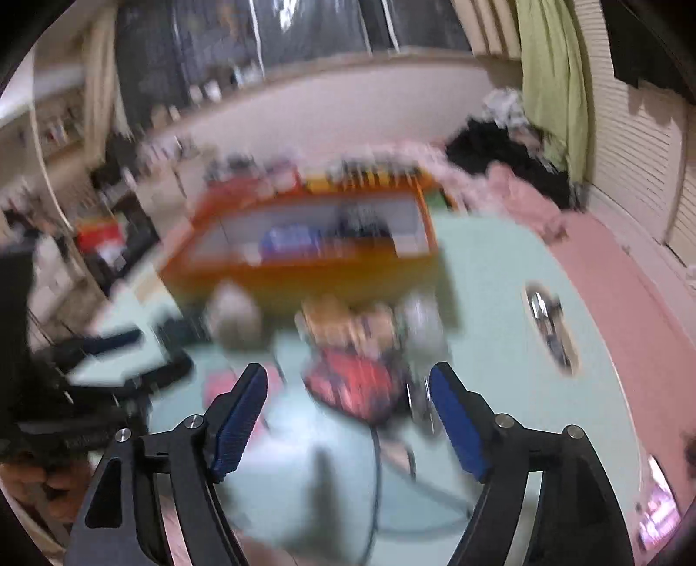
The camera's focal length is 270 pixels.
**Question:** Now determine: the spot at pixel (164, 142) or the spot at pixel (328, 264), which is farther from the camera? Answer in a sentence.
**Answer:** It would be the spot at pixel (164, 142).

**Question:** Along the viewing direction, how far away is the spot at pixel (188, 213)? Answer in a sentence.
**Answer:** Its depth is about 1207 millimeters.

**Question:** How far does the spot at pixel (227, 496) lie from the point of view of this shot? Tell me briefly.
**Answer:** About 116 millimeters from the camera.

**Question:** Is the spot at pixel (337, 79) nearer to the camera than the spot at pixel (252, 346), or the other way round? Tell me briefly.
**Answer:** the spot at pixel (252, 346)

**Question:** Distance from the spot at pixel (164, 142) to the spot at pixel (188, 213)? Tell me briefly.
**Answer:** approx 716 millimeters

